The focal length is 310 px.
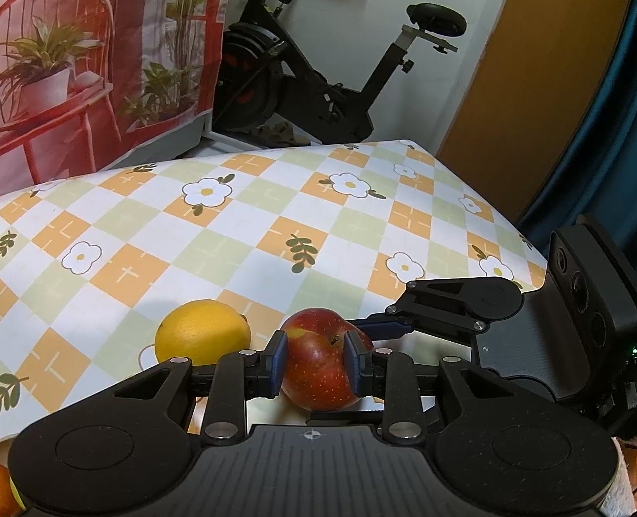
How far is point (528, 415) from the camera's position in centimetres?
5.5

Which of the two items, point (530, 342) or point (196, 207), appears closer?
point (530, 342)

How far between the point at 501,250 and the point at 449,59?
1070 mm

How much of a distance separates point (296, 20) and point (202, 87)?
54.9cm

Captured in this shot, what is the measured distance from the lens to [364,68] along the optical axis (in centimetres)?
114.8

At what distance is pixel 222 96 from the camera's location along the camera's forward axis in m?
1.15

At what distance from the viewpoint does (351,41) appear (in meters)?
1.09

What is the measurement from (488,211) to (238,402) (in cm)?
48.9

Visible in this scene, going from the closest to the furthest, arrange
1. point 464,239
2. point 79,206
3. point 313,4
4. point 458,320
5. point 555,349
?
point 555,349 < point 458,320 < point 79,206 < point 464,239 < point 313,4

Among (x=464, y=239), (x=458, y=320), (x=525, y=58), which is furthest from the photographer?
(x=525, y=58)

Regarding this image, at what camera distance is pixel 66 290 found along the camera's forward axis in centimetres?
20.0

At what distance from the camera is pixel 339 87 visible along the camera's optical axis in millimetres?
909

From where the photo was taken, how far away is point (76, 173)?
0.63 m

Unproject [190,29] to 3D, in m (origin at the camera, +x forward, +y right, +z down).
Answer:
(0.749, -0.412, -0.752)

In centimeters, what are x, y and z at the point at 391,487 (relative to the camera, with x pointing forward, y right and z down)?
(4.4, 1.3, 4.1)

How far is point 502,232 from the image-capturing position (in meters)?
0.41

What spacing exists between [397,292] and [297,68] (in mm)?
1056

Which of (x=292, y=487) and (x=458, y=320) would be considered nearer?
(x=292, y=487)

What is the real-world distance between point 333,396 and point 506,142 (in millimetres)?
809

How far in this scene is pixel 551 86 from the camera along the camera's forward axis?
1.703 feet

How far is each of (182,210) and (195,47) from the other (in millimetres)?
895

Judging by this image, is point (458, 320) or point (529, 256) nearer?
point (458, 320)

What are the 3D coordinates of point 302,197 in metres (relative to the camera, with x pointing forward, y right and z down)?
(0.352, -0.018, -0.069)
